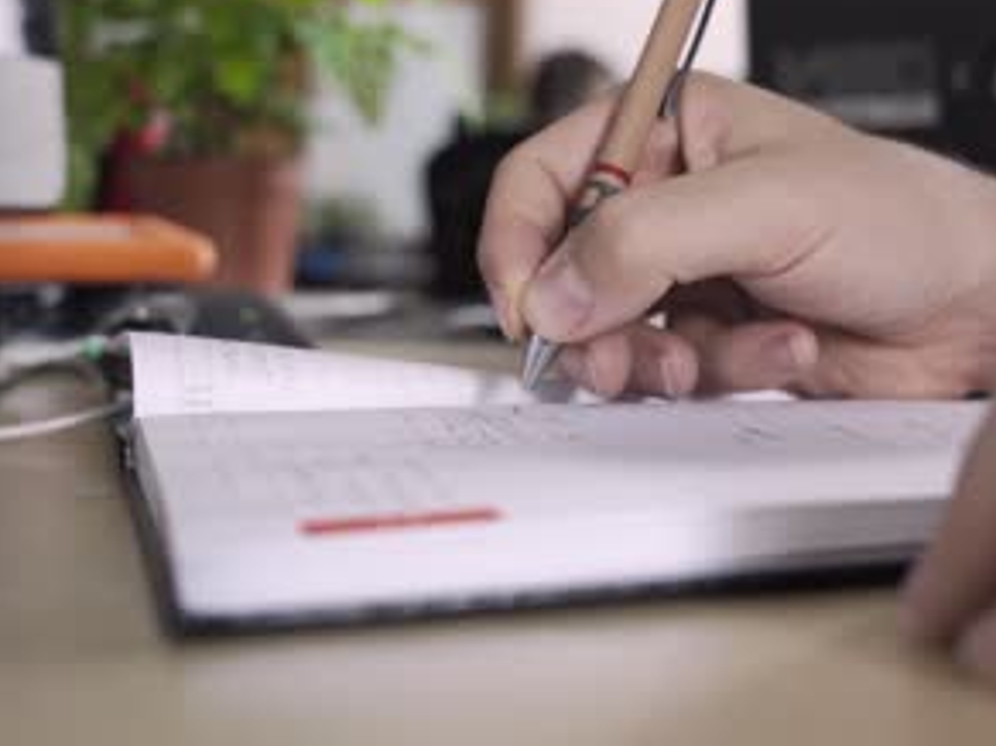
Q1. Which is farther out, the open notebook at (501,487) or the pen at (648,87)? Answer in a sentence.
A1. Between the open notebook at (501,487) and the pen at (648,87), the one lying at greater depth is the pen.

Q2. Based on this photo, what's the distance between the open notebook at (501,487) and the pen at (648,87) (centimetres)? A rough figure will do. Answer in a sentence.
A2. The straight-line distance between the open notebook at (501,487) and the pen at (648,87) is 21 cm.

